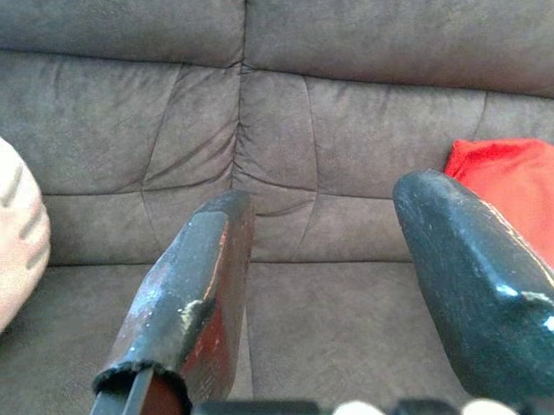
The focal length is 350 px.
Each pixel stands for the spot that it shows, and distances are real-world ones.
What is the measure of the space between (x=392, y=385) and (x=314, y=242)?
9.95 inches

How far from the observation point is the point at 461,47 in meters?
0.53

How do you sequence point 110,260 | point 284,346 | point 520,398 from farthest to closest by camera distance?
point 110,260 > point 284,346 > point 520,398

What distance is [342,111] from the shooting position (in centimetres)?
56.3

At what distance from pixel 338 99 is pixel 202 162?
0.786ft

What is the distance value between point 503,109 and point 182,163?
1.857 feet

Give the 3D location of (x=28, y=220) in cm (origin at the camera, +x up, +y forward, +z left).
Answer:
(-2.4, 41.4, 29.1)

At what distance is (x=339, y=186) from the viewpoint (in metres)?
0.60

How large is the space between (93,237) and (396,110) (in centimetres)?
52.5

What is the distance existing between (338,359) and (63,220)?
1.459ft

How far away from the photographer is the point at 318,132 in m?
0.57

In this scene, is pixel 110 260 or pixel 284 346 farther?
pixel 110 260

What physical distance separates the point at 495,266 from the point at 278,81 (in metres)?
0.53

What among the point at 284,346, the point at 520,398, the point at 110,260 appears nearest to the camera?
the point at 520,398

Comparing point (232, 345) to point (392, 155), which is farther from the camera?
point (392, 155)

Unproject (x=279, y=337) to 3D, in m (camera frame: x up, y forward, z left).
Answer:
(-0.200, 0.503, -0.009)

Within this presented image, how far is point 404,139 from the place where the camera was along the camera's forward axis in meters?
0.59

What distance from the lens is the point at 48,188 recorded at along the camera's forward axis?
1.652 ft

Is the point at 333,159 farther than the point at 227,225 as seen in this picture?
Yes

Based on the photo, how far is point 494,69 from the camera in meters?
0.57

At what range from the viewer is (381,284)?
1.974 feet

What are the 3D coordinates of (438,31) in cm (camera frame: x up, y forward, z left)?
(24.9, 51.3, -24.5)

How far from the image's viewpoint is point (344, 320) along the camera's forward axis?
532mm
